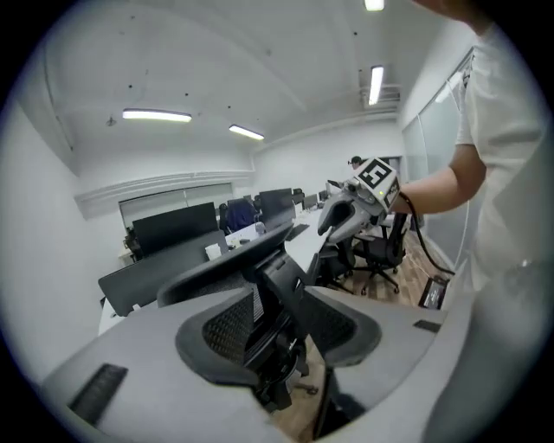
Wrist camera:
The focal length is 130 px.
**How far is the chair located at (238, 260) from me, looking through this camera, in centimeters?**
approx. 16 cm

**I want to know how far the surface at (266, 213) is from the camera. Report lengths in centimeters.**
approx. 113 cm

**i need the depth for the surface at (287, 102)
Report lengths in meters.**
approx. 2.81 m

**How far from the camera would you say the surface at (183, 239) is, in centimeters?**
approx. 88 cm

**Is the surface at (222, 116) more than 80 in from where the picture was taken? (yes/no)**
yes

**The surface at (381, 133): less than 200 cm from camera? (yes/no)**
no

